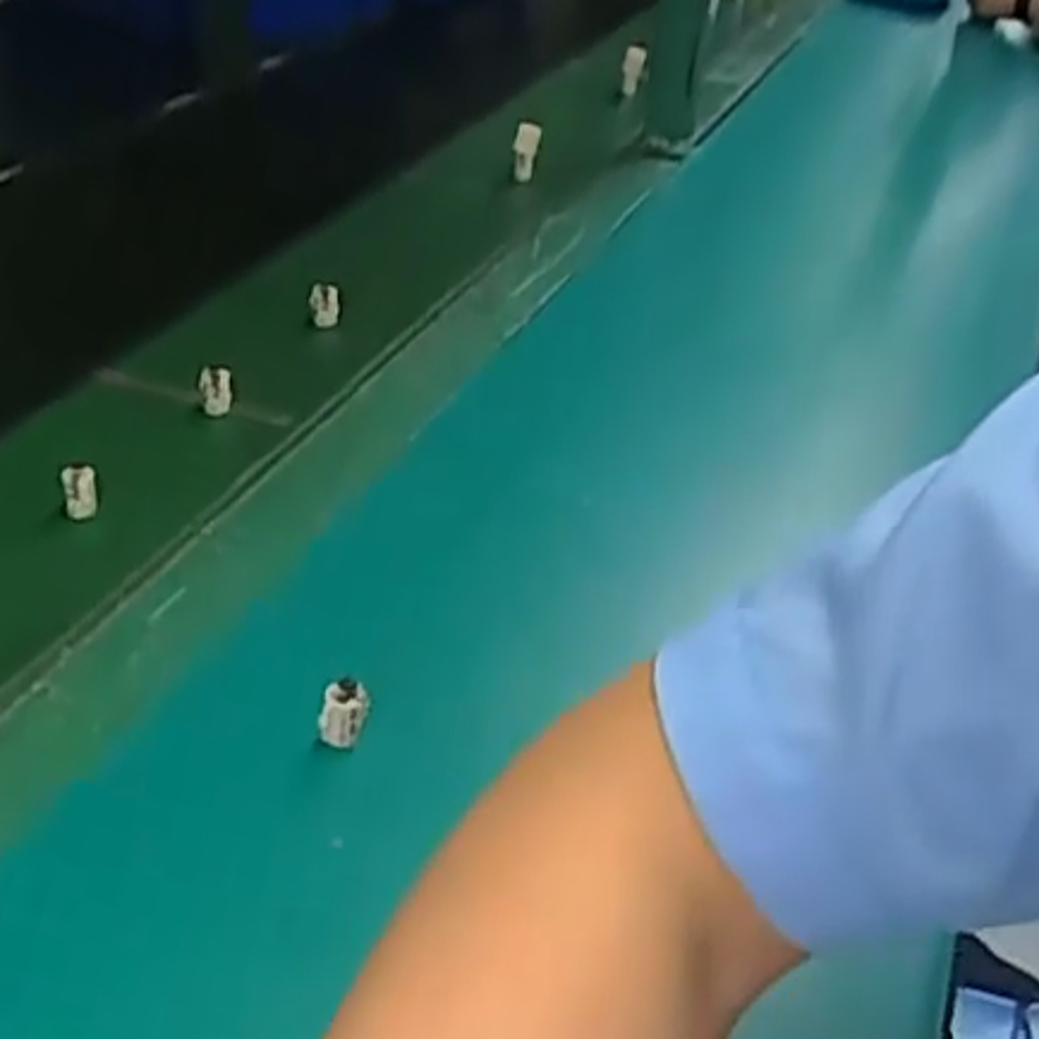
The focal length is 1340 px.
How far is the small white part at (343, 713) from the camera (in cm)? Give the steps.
Edge pixels: (352, 677), (335, 749)
Physical size ≈ 2.8 cm
Size in the image = √((352 − 335)² + (749 − 677)²) = 74 px
Depth = focal length × physical size ÷ size in the image = 1340 × 2.8 ÷ 74 = 50.7 cm
